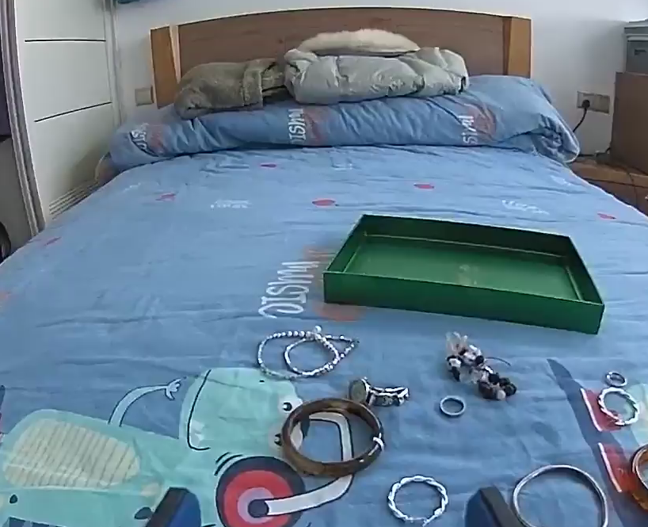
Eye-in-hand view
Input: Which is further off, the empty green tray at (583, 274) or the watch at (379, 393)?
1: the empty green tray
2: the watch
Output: 1: the empty green tray
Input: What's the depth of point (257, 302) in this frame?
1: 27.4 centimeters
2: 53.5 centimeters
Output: 2: 53.5 centimeters
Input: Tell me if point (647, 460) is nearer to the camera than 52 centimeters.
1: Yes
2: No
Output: 1: Yes
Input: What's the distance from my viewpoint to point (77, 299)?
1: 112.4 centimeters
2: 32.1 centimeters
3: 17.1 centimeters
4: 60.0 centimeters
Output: 4: 60.0 centimeters
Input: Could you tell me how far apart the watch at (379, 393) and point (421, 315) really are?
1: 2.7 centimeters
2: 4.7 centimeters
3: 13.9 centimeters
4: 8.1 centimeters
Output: 3: 13.9 centimeters
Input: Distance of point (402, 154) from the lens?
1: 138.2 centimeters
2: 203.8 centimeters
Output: 1: 138.2 centimeters
